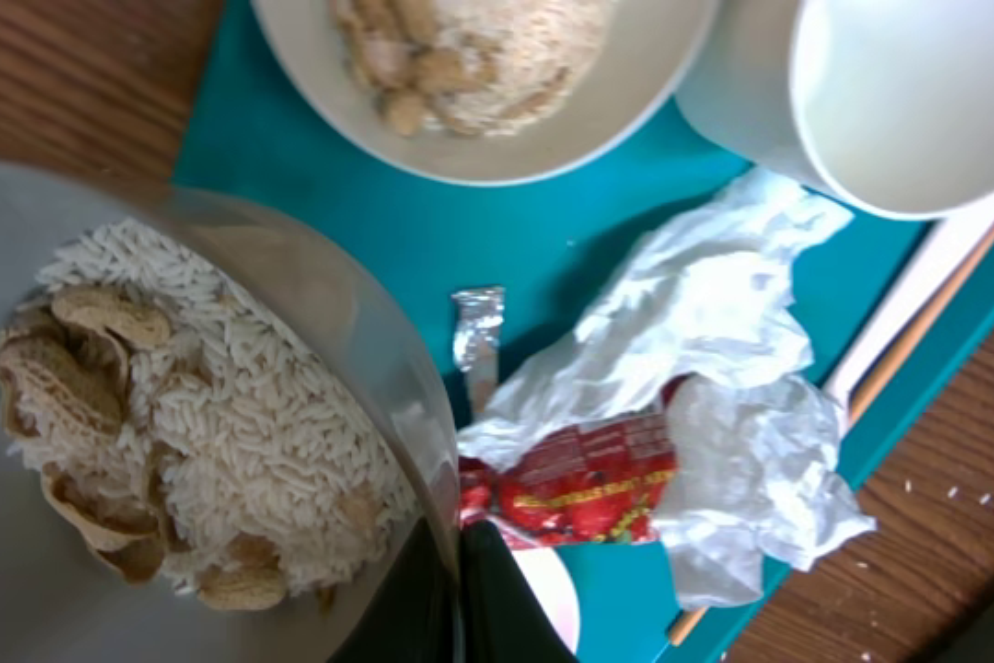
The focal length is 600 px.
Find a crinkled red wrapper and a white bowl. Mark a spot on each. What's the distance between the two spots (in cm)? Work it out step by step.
Crinkled red wrapper: pixel (578, 494), depth ≈ 20.7 cm
White bowl: pixel (661, 26), depth ≈ 16.6 cm
Difference in the image plane ≈ 14.2 cm
Depth difference = 20.7 - 16.6 = 4.1 cm
Distance = √(difference in the image plane² + depth difference²) = √(14.2² + 4.1²) = 14.8 cm
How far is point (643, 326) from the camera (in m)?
0.192
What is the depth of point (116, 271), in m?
0.108
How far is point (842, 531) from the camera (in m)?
0.194
